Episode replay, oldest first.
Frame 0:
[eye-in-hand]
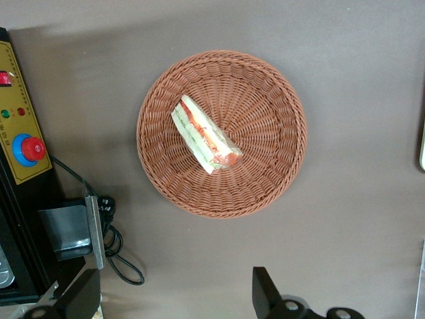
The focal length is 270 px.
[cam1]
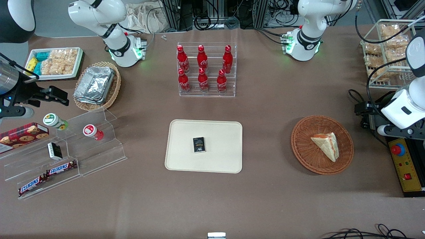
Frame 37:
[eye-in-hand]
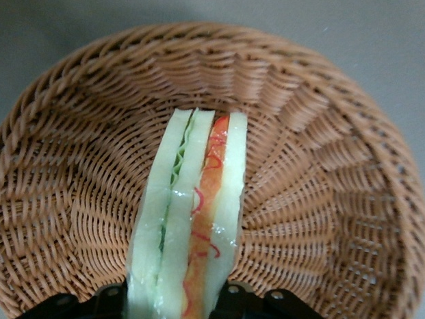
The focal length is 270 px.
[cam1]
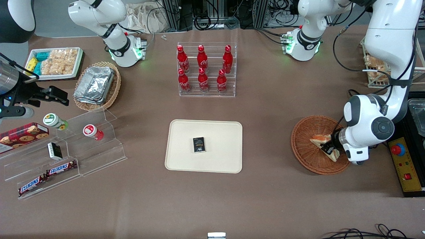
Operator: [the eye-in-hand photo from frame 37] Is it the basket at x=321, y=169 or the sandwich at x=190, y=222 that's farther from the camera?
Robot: the basket
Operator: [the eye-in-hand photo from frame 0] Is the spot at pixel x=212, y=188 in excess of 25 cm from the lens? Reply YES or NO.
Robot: YES
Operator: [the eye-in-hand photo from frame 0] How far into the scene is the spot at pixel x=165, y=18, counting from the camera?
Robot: 46.3 cm
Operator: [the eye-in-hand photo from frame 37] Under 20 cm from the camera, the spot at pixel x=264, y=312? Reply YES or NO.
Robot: YES
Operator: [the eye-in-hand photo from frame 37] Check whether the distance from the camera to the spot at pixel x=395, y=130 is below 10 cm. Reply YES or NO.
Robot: NO
